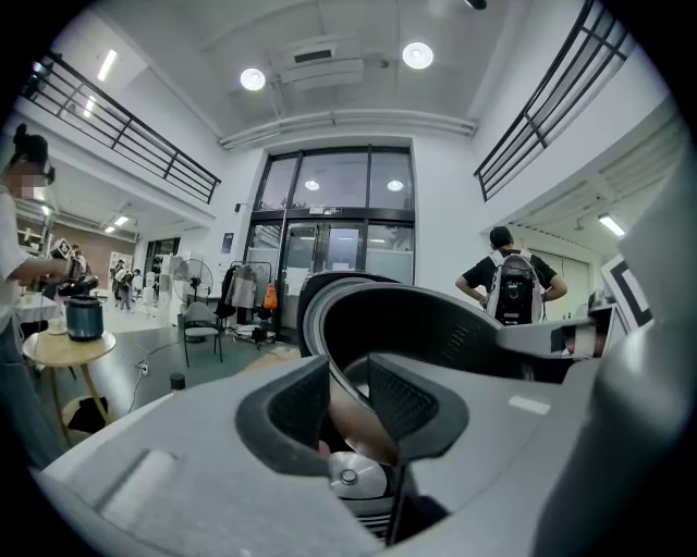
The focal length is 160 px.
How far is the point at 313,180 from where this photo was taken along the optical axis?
3272 millimetres

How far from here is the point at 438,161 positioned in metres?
2.639

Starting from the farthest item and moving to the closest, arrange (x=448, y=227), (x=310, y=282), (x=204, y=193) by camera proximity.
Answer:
(x=204, y=193) > (x=448, y=227) > (x=310, y=282)

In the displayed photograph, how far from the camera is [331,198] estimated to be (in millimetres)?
3151

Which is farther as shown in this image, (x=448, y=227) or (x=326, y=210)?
(x=326, y=210)

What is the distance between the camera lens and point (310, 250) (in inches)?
121.10

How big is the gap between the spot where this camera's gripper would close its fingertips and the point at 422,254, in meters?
2.778

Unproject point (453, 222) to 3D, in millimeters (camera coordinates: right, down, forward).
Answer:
(1864, -947, 2505)

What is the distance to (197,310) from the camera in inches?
71.30

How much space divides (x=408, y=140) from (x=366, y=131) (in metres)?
0.951

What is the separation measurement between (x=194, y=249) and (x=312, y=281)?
4.680 metres

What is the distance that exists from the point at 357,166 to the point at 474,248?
283.4cm

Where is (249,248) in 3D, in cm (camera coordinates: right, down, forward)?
(-213.7, -61.6, 328.9)

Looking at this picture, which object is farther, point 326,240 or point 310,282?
point 326,240

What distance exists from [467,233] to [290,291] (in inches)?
134.76

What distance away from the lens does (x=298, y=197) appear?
3.257 metres

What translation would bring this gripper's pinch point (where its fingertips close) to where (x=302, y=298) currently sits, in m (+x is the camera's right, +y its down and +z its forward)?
(-0.102, -0.007, 0.226)

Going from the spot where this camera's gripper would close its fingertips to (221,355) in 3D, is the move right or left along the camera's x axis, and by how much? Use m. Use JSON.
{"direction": "left", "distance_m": 1.733}

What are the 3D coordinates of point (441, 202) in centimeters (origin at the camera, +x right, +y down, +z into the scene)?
(169.9, -132.6, 256.9)

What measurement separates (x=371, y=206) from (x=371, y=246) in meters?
0.822

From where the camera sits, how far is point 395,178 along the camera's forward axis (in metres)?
3.047

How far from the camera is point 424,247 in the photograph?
2.566 metres

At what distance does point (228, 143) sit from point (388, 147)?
13.386 ft

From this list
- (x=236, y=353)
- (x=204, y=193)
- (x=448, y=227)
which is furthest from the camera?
(x=204, y=193)

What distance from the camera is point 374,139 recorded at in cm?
297.2

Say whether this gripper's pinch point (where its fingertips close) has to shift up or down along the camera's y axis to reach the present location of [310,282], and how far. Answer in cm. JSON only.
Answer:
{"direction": "up", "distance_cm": 4.1}

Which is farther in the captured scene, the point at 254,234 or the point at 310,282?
the point at 254,234
